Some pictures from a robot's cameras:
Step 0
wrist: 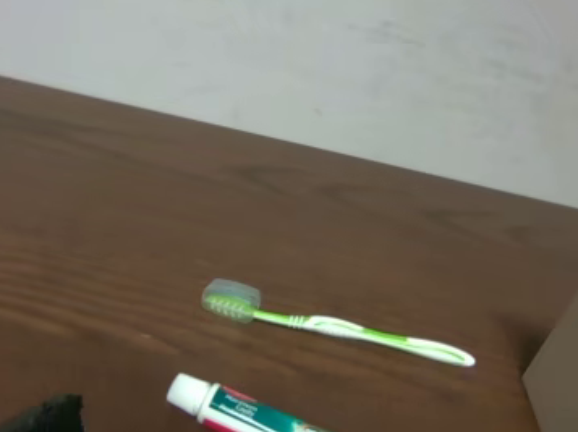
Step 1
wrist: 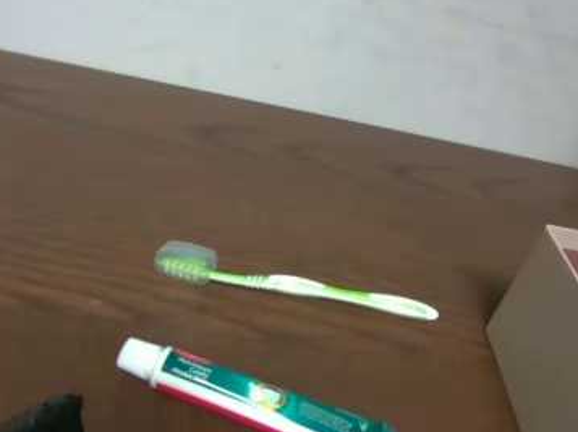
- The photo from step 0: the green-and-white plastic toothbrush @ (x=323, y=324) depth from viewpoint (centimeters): 36
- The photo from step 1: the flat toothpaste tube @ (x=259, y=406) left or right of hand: left
